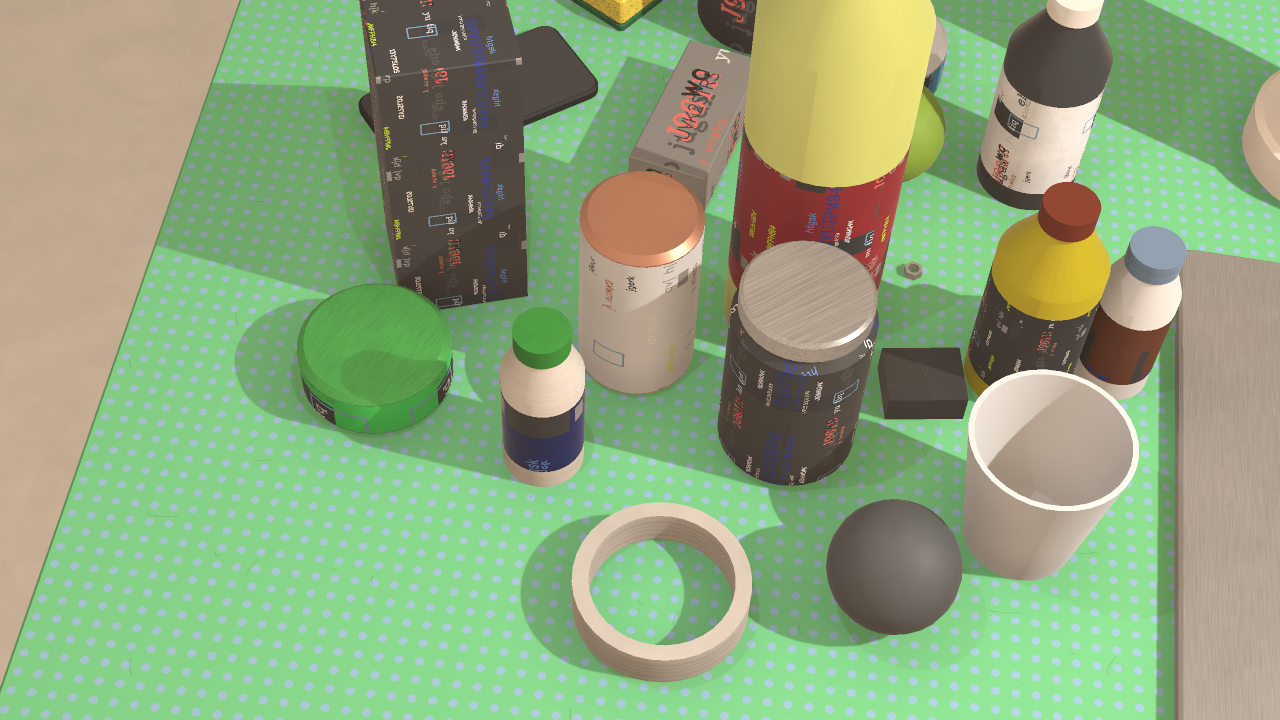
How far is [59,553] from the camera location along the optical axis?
3.231 ft

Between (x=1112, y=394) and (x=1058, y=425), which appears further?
(x=1112, y=394)

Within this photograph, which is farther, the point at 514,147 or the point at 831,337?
the point at 514,147

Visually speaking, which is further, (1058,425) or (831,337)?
(1058,425)

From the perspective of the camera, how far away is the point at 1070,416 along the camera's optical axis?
3.208 feet

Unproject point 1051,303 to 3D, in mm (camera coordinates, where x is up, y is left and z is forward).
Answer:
(30, -215, 977)

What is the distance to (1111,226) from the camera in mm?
1144

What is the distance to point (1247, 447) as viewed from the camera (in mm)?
1035

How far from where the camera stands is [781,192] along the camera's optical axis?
0.963 meters

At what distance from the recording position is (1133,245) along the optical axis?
0.991 metres

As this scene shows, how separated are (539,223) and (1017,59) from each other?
0.977 feet

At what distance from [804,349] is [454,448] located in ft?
0.724

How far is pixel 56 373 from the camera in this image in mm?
2098

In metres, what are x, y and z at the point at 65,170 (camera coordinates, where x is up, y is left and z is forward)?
(0.231, 0.701, 2.277)

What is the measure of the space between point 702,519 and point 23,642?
0.354m

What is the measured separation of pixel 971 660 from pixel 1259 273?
0.320 m

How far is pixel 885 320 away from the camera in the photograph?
1.095 m
